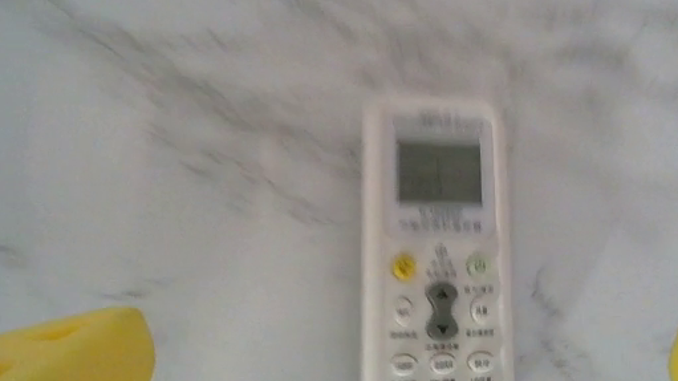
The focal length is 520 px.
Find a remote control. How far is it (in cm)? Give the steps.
Position in the image: (437, 305)
Edge pixels: (362, 297), (510, 297)
Apparent size = 510 − 362 = 148 px
Physical size ≈ 4.9 cm
Depth = focal length × physical size ÷ apparent size = 520 × 4.9 ÷ 148 = 17.2 cm
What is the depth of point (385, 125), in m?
0.18
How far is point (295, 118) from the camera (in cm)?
19.1
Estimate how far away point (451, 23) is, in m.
0.21
